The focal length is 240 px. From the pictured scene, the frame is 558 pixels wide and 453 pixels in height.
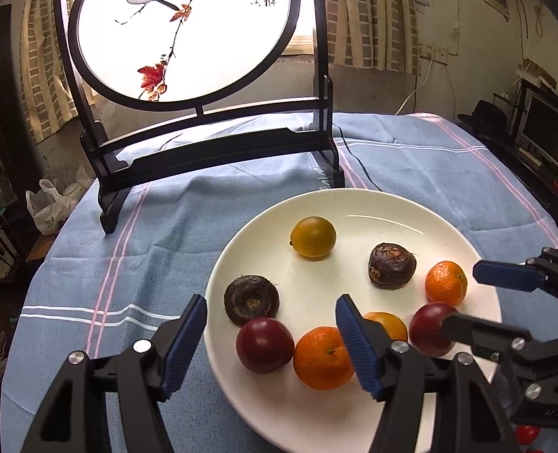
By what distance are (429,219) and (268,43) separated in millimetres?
285

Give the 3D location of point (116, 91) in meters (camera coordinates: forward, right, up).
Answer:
(0.220, -0.205, 0.178)

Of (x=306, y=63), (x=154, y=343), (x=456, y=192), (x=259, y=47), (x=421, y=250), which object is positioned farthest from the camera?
(x=306, y=63)

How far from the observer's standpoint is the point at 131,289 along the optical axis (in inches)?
8.02

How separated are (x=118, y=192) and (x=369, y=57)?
85.6 centimetres

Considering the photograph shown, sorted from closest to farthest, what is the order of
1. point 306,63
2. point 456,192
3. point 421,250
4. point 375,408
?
point 375,408, point 421,250, point 456,192, point 306,63

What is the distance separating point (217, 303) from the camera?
0.563 feet

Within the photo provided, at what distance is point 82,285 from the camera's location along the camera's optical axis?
21.2cm

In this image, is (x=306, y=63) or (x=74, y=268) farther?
(x=306, y=63)

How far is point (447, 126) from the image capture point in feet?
1.590

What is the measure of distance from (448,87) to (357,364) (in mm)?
1352

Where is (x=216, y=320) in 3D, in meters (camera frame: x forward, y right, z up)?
(0.161, -0.045, -0.068)

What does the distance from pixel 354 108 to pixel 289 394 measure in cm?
109.2

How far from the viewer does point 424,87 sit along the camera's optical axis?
841 mm

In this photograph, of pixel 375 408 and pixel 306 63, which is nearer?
pixel 375 408

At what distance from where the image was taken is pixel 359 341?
84 mm

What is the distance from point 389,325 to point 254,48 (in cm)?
32.6

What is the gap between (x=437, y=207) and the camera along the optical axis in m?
0.280

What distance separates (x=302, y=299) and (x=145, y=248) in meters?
0.192

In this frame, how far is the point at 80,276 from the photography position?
22.2 centimetres

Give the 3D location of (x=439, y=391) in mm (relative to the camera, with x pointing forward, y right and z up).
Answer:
(57, 59, -58)

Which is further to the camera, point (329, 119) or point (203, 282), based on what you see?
point (329, 119)

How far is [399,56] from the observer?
2.144 ft
